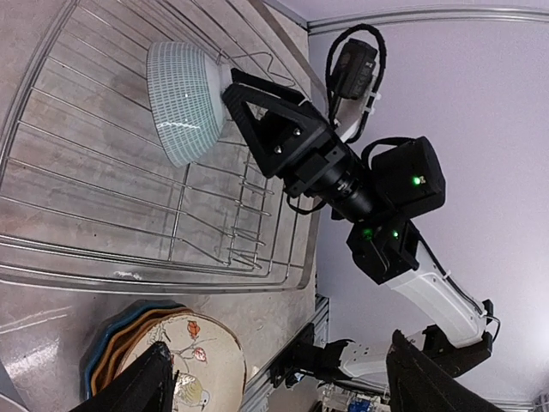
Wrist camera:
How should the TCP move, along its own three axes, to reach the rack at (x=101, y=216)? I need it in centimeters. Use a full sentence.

The TCP reaches the rack at (x=101, y=216) after a tool-frame translation of 17.4 cm left, 4.0 cm down and 17.6 cm forward.

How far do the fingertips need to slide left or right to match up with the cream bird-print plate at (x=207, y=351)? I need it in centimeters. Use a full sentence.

Seen from the wrist camera, the cream bird-print plate is offset from the fingertips by 8.3 cm left.

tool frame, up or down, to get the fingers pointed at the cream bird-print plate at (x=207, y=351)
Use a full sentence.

To aim directly at the cream bird-print plate at (x=207, y=351), the end effector must shift, in its own frame, down.

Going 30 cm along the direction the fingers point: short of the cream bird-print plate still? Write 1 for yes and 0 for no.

0

